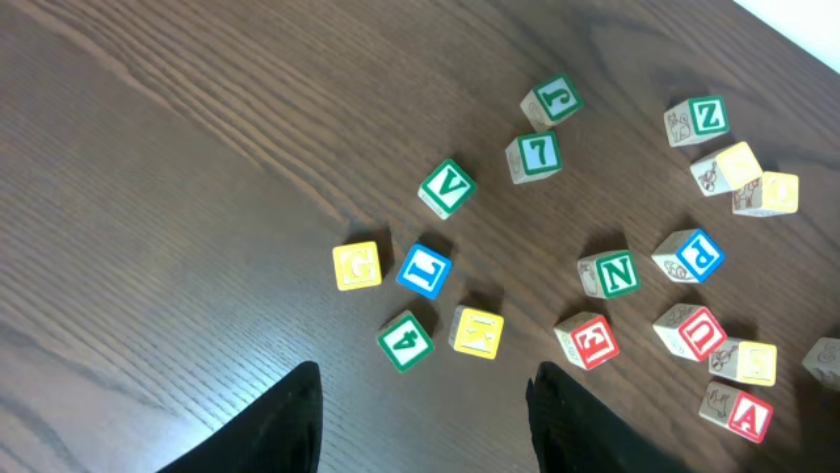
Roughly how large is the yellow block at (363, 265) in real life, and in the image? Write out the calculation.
Real span ≈ 3.0 cm
Edge pixels: (335, 269), (379, 263)
Span in the image = sqrt((379 - 335)^2 + (269 - 263)^2) = 44 px
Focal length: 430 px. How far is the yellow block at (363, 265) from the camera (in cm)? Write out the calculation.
Distance from the camera = focal length * real span / span in the image = 430 * 3.0 / 44 = 29.3 cm
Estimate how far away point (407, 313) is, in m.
0.295
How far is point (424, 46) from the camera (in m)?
0.342
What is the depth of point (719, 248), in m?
0.318
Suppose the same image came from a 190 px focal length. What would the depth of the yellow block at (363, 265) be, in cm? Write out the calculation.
Distance from the camera = focal length * real span / span in the image = 190 * 3.0 / 44 = 13.0 cm
